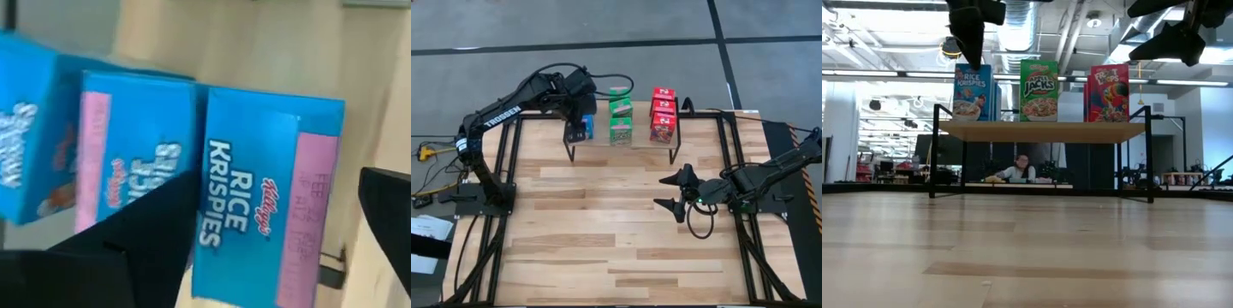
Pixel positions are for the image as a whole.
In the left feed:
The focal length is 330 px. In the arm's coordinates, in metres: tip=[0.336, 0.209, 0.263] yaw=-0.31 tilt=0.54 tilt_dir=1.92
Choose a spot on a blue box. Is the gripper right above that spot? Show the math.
Blue box: at (269, 195)
Spot straight below the gripper: (278, 185)
Gap right in the image ≈ 0.001 m
Gap up in the image ≈ -0.002 m
Image right, in the arm's axes = (cos(yaw), sin(yaw)) = (cos(-0.31), sin(-0.31)) = (0.952, -0.305)
Image up, in the arm's axes = (-sin(yaw), cos(yaw)) = (0.305, 0.952)
Move = gap right × image right + gap up × image up = 0.001 × (0.952, -0.305) + (-0.002) × (0.305, 0.952) = (0.000, -0.002) m
New position = tip + move = (0.336, 0.209) + (0.000, -0.002) = (0.336, 0.207) m
Length of the move = √(0.000² + (-0.002)²) = 0.002 m
Lined up (within 0.02 m)? 0.002 < 0.02, so yes
